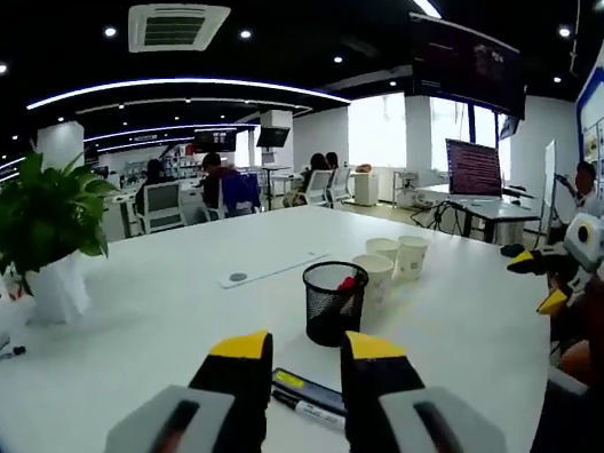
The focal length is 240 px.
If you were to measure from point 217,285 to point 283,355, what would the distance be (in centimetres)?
24.8

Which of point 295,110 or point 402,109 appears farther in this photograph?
point 295,110

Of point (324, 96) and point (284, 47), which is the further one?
point (324, 96)

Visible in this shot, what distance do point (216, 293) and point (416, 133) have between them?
490.4cm

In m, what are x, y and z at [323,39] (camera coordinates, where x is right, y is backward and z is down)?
(0.302, -2.649, -2.650)

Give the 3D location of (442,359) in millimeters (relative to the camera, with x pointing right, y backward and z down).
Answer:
(192, -251, 181)

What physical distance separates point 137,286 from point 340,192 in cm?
339.9

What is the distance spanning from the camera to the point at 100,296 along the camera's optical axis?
386 mm

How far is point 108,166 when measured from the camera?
4390 millimetres

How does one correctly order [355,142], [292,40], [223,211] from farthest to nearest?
[355,142]
[292,40]
[223,211]

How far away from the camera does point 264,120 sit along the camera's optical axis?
5377 millimetres

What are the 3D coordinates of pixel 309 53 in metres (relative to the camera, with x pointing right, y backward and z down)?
(0.120, -3.101, -2.746)

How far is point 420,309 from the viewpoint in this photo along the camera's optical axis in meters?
0.370

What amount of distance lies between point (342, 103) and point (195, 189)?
4.103m

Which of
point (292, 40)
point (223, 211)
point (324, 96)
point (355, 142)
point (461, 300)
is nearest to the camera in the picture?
point (461, 300)

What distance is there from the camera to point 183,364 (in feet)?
0.850

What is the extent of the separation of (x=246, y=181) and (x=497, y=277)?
7.537 feet

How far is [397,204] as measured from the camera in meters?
4.719

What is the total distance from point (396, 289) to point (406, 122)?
4860 millimetres

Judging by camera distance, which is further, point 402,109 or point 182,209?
point 402,109

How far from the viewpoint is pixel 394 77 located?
3.880 metres

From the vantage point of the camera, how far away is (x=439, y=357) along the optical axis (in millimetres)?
255

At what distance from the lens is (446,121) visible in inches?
142.99
